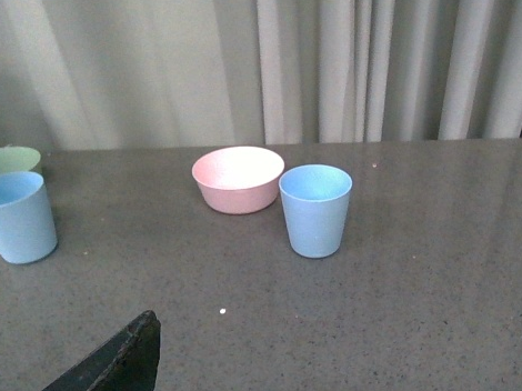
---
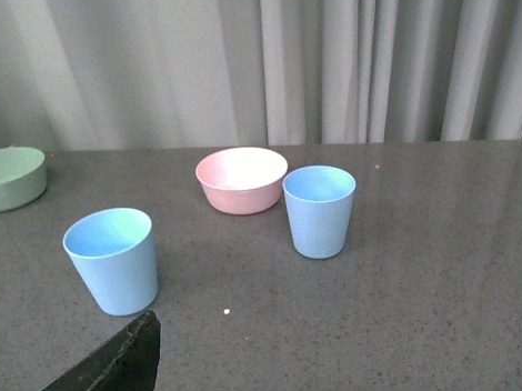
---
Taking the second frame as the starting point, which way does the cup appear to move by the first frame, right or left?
Right.
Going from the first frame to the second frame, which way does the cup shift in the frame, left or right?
Left.
